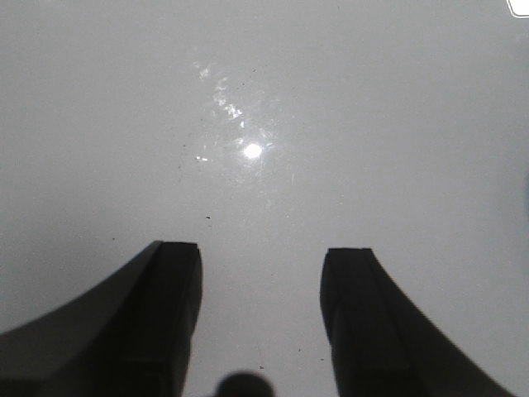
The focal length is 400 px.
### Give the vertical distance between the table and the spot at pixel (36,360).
9.1 inches

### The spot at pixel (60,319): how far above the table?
8.7 inches

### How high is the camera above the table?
11.7 inches

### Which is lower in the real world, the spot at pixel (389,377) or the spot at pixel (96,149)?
the spot at pixel (96,149)

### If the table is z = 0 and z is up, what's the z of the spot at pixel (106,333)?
8.7 inches

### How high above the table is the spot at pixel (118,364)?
8.6 inches

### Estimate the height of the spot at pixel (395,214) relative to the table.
0.0 inches

